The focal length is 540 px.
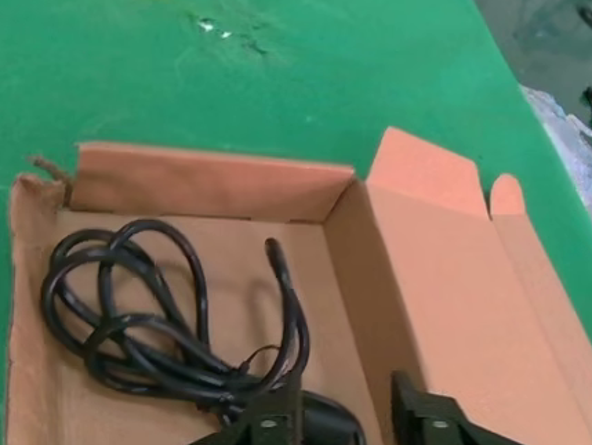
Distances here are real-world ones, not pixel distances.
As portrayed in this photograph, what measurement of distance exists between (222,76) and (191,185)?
143mm

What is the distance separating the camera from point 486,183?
505mm

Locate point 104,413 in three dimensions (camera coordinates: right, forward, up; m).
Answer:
(-0.094, 0.273, -0.094)

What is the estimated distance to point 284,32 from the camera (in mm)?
497

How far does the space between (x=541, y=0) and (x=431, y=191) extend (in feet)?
10.069

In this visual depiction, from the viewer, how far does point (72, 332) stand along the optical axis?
10.86 inches

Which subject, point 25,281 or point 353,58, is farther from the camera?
point 353,58

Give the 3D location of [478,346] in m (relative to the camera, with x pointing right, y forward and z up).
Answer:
(0.122, 0.361, -0.082)

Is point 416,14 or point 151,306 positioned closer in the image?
point 151,306

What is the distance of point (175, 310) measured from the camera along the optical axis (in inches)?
11.46

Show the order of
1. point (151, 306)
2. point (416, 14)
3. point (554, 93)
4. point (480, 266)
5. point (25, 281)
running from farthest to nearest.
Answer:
point (554, 93) > point (416, 14) > point (480, 266) > point (151, 306) > point (25, 281)

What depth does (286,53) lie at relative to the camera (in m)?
0.481

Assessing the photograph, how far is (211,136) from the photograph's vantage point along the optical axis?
1.303 feet

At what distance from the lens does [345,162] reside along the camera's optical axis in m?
0.441

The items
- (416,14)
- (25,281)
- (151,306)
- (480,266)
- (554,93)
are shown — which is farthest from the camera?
(554,93)

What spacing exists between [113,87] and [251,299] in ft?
0.591

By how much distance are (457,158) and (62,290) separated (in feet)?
1.061

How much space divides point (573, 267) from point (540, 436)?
190 mm

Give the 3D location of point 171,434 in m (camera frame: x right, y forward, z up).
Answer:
(-0.063, 0.282, -0.108)

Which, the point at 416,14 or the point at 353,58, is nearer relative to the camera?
the point at 353,58

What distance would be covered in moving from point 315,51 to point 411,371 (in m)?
0.311

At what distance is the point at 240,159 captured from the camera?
323 millimetres

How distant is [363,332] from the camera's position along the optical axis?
35.1 centimetres
